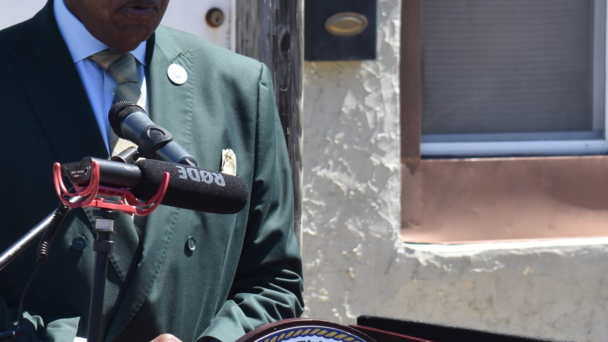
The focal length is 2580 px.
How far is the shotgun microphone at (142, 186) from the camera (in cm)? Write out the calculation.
Opposite edges: (54, 169), (248, 192)
Actual span across the line of sight: about 27.0 cm
Span in the image = sqrt((248 - 54)^2 + (192 - 169)^2) = 195 px
Distance from the camera = focal length * actual span / span in the image = 2580 * 27.0 / 195 = 357.2 cm
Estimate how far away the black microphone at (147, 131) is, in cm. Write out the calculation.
Opposite edges: (121, 101), (195, 167)
Actual span across the line of sight: about 14.9 cm
Span in the image = sqrt((195 - 121)^2 + (167 - 101)^2) = 99 px
Distance from the camera = focal length * actual span / span in the image = 2580 * 14.9 / 99 = 388.3 cm
